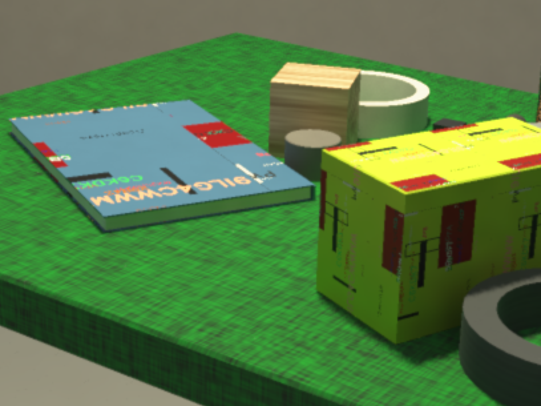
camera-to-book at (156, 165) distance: 74.7 centimeters.
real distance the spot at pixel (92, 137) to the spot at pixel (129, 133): 2.5 centimeters.
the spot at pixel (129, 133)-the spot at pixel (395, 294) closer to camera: The spot at pixel (395, 294).
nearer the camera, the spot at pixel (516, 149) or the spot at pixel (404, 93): The spot at pixel (516, 149).
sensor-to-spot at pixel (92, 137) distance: 79.5 centimeters.
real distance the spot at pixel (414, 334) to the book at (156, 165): 24.7 centimeters.
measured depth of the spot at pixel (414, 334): 55.9 centimeters.
